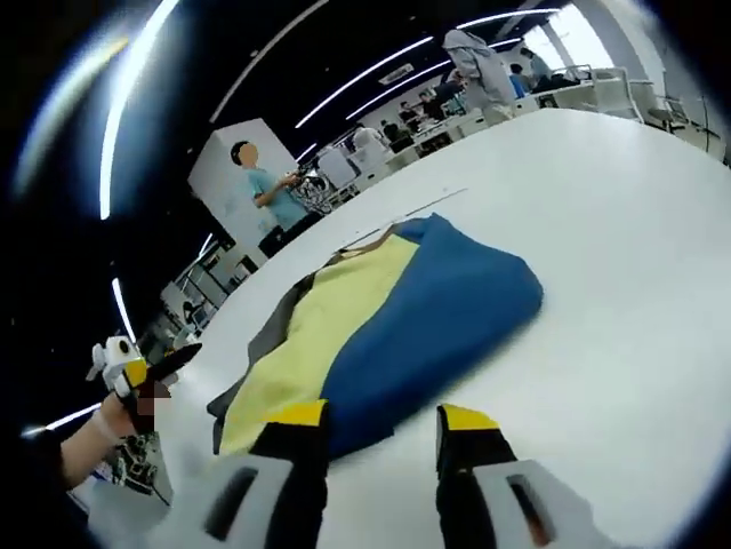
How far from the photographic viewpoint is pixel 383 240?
1.109ft

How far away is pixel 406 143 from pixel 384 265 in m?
2.164

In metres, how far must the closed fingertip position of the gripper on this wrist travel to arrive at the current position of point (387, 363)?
0.018

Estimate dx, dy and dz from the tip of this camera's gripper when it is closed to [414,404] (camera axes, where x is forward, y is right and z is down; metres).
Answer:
(0.001, 0.009, 0.010)

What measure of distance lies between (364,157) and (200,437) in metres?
2.366

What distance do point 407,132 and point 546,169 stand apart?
5.973 metres

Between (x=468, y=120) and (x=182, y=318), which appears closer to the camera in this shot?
(x=468, y=120)

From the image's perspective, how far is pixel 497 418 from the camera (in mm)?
96

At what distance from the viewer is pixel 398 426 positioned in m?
0.127

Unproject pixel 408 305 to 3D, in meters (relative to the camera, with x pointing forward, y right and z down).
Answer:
(0.161, 0.019, 0.009)

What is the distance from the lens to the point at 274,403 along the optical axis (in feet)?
0.552

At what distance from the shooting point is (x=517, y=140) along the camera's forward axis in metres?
0.394

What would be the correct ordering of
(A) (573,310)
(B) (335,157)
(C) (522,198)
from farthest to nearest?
1. (B) (335,157)
2. (C) (522,198)
3. (A) (573,310)

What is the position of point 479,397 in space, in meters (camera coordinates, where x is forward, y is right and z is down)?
(0.111, 0.052, 0.055)

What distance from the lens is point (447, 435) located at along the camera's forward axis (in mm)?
77

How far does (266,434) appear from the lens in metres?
0.069

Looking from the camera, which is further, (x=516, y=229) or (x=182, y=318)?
(x=182, y=318)

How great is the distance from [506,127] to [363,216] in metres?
0.556

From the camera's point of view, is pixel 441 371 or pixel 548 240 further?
pixel 548 240

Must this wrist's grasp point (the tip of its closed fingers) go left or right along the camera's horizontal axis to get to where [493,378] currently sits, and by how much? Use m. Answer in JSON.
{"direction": "right", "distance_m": 0.050}

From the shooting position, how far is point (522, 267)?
0.141m

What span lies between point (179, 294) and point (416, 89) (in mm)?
7485

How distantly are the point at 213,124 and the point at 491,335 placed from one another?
3.420 m

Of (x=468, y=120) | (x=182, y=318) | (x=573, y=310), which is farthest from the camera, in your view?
(x=182, y=318)

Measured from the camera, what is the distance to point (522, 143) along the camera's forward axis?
360 millimetres

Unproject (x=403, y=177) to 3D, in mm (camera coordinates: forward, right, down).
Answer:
(725, 80, -375)

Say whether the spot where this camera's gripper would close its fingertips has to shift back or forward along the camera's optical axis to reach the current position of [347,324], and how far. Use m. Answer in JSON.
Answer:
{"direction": "forward", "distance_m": 0.108}
